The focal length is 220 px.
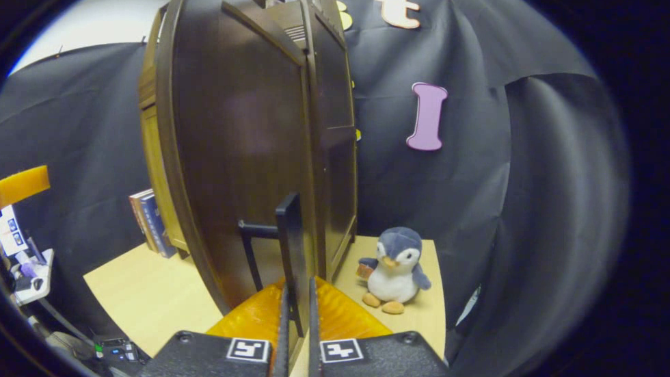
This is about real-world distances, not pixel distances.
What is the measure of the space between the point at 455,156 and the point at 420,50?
1.628 ft

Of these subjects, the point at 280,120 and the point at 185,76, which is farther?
the point at 280,120

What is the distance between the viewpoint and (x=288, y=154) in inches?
9.66

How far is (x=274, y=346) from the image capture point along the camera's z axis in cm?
6.3

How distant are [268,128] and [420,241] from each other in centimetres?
36.6

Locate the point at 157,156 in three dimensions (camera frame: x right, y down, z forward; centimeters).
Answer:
(-47.7, -10.7, 44.4)

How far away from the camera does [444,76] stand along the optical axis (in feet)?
2.185

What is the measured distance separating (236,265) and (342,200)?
35.3cm

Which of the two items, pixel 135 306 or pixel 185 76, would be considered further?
pixel 135 306

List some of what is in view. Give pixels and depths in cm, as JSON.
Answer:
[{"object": "plush penguin", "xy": [392, 272], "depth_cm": 41.3}, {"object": "open door", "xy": [245, 148], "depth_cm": 16.1}]

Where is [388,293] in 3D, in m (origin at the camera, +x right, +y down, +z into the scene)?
(0.127, 0.259, 0.420)

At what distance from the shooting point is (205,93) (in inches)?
4.24

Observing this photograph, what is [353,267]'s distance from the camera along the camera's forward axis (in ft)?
1.901

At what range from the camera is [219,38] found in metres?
0.107

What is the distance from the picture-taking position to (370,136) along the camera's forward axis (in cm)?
77.1

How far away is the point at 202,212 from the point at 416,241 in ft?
1.255

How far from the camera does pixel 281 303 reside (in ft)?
0.338

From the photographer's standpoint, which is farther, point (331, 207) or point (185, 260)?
point (185, 260)
